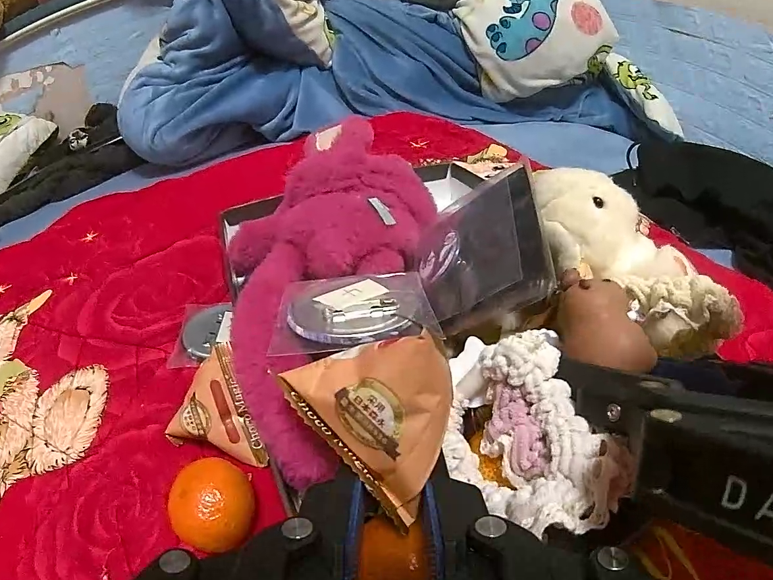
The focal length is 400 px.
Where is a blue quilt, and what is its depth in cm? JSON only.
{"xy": [232, 78], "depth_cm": 54.9}
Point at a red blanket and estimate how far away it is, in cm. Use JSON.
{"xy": [60, 494], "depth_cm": 14.6}
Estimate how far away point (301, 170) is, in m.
0.216
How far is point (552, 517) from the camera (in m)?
0.094
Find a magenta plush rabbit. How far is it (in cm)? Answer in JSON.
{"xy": [324, 232], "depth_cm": 18.8}
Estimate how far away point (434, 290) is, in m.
0.170
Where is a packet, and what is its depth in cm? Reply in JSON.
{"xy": [379, 402], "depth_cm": 9.8}
